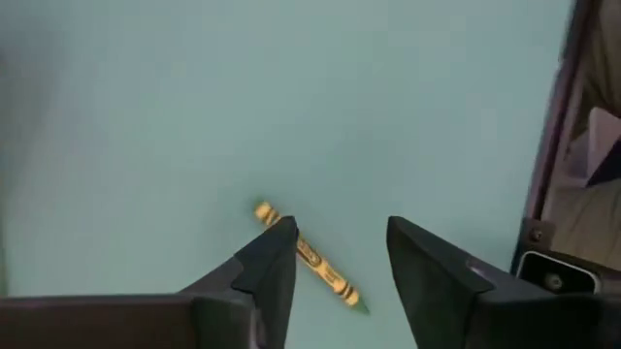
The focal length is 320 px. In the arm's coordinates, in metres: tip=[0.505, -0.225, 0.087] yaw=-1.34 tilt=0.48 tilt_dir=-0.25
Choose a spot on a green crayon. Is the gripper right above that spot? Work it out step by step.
Green crayon: pixel (310, 254)
Going straight down, the gripper lands at: (297, 219)
Error right in the picture ≈ 0.006 m
Error up in the picture ≈ -0.021 m
Picture right, in the arm's axes = (cos(yaw), sin(yaw)) = (cos(-1.34), sin(-1.34)) = (0.229, -0.973)
Picture up, in the arm's axes = (-sin(yaw), cos(yaw)) = (0.973, 0.229)
Move = error right · picture right + error up · picture up = 0.006 · (0.229, -0.973) + (-0.021) · (0.973, 0.229) = (-0.019, -0.011) m
New position = tip + move = (0.505, -0.225) + (-0.019, -0.011) = (0.486, -0.236) m
Length of the move = √((-0.019)² + (-0.011)²) = 0.022 m
Lined up (within 0.02 m)? 0.022 ≥ 0.02, so no
